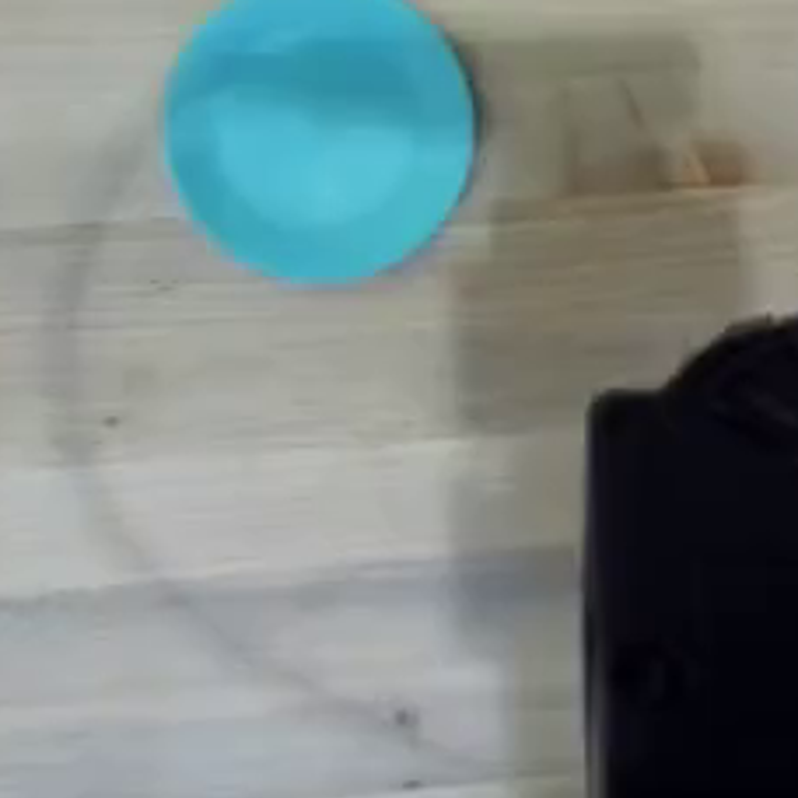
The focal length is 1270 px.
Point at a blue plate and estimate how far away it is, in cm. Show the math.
Position in the image: (316, 89)
Endpoints: (166, 129), (474, 129)
Size in pixels = 474 - 166 = 308 px
Real size ~ 11.5 cm
Depth = focal length * real size / size in pixels = 1270 * 11.5 / 308 = 47.4 cm
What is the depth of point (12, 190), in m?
0.48
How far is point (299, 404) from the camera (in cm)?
49.1
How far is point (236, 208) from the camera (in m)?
0.48
